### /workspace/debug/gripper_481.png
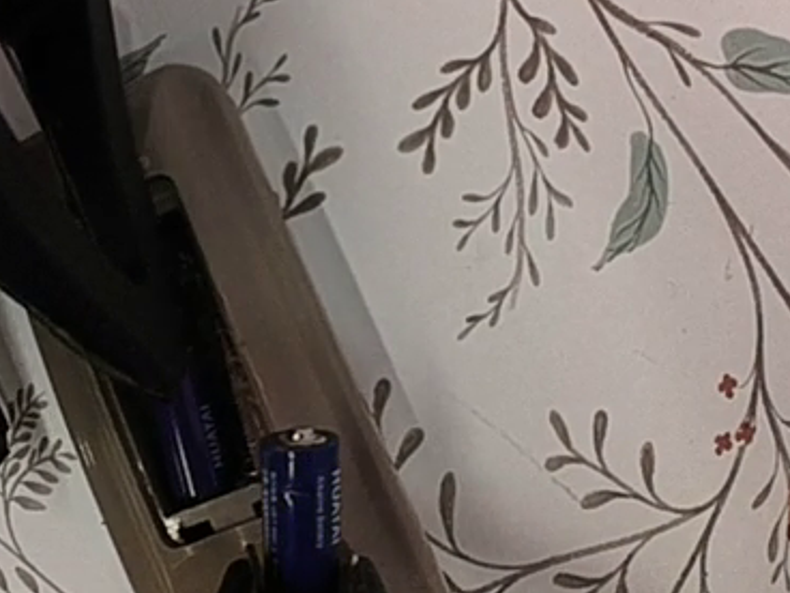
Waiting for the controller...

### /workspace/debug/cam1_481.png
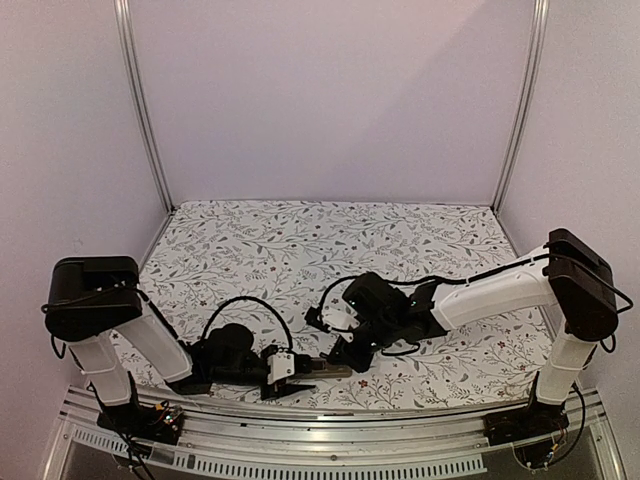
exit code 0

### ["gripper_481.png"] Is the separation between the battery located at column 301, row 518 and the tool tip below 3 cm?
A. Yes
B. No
A

